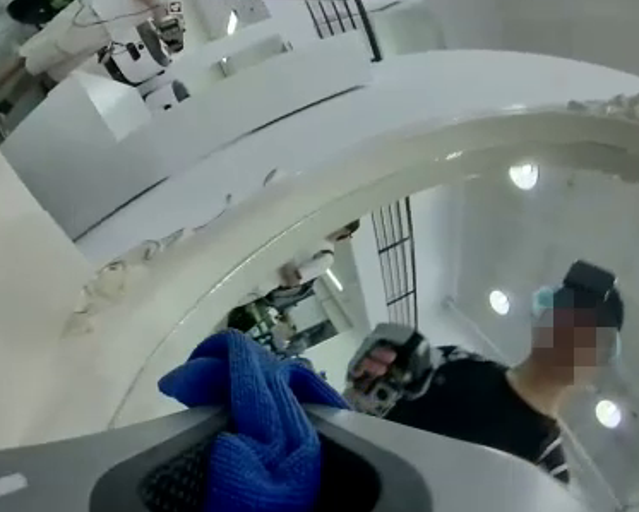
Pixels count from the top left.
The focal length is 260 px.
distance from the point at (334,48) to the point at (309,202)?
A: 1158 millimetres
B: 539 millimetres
A: 1158 millimetres

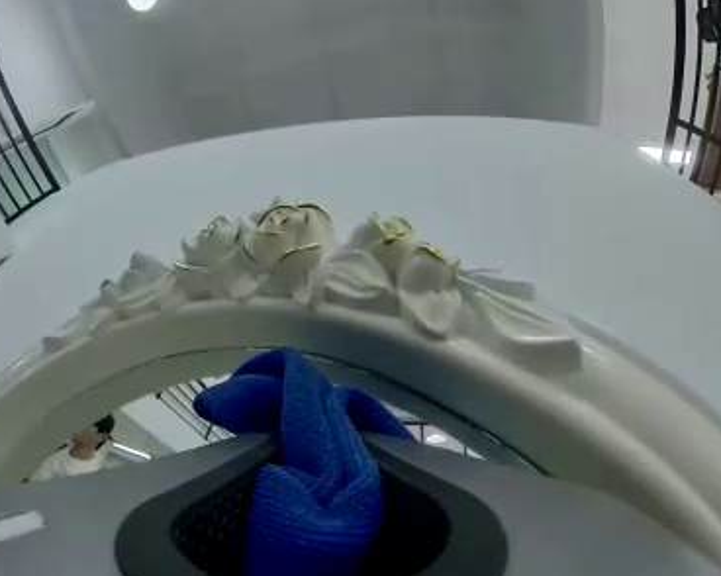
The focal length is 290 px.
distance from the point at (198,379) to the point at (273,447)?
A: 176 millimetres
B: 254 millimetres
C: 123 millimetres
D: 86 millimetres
C: 123 millimetres

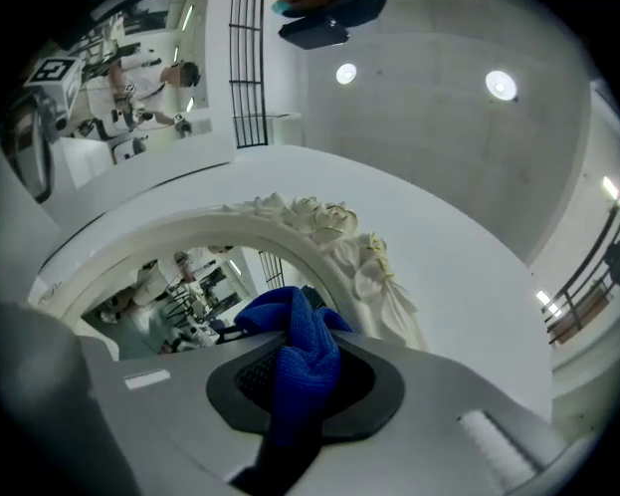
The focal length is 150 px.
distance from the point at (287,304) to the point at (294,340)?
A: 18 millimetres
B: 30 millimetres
B: 30 millimetres

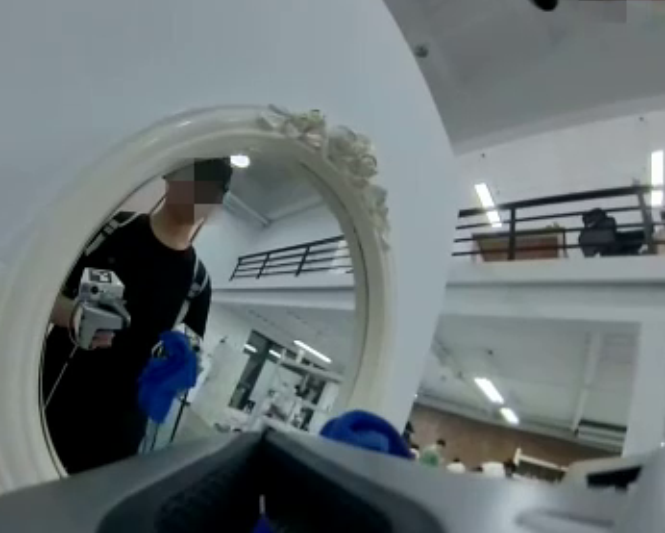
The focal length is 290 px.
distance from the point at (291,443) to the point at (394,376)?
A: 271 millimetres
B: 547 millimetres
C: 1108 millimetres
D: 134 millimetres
B: 547 millimetres

